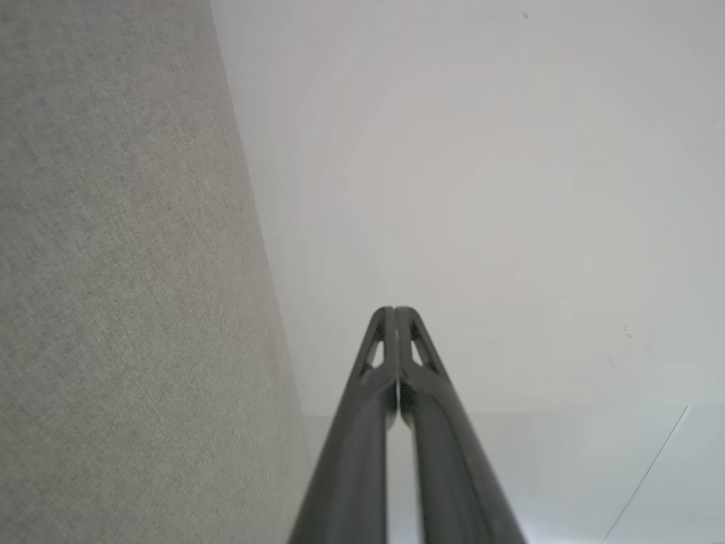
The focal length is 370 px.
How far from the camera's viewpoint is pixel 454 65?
0.44 meters

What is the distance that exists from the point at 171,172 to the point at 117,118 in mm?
49

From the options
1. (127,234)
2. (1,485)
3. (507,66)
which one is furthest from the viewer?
(507,66)

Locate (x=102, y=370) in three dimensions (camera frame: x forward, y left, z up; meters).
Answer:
(0.193, 0.127, -0.048)

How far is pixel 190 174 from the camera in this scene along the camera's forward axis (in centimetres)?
27.5

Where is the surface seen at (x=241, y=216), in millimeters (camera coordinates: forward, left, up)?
(359, 113, 53)

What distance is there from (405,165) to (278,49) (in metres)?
0.22

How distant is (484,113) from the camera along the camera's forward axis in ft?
1.53

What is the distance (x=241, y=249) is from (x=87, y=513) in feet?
0.72

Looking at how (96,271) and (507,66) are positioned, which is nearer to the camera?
(96,271)

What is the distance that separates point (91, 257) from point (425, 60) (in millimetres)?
419

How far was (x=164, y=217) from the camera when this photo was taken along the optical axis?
0.24 meters

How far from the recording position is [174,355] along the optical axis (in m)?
0.25

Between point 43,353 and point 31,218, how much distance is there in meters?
0.06

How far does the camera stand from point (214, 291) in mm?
301

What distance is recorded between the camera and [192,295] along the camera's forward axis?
0.27 m

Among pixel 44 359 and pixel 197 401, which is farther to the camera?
pixel 197 401

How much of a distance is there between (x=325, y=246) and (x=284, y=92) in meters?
0.24

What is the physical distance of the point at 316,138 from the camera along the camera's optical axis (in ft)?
1.73

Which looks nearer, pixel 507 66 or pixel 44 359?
pixel 44 359

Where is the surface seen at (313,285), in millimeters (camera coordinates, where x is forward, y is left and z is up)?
(676, 86, -22)

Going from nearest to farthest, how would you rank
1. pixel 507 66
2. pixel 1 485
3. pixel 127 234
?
pixel 1 485 → pixel 127 234 → pixel 507 66

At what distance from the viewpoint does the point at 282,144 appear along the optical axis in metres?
0.54
